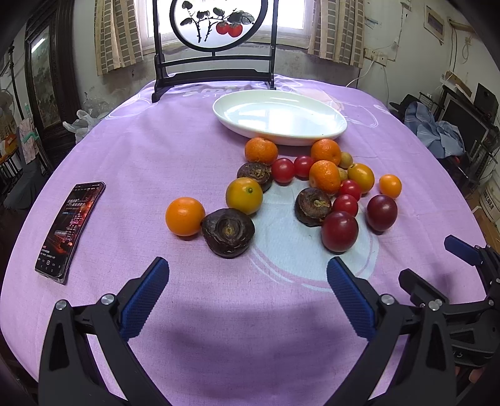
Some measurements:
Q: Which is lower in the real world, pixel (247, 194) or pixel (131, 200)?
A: pixel (131, 200)
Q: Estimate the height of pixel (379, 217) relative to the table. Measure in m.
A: approximately 0.024 meters
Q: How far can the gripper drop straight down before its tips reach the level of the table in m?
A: approximately 0.038 meters
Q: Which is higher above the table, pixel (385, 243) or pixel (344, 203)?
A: pixel (344, 203)
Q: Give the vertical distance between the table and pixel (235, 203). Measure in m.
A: approximately 0.023 meters
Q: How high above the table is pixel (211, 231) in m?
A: approximately 0.022 meters
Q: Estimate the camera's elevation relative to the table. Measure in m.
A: approximately 0.161 meters
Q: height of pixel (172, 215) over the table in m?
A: approximately 0.026 meters
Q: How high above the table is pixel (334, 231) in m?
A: approximately 0.025 meters
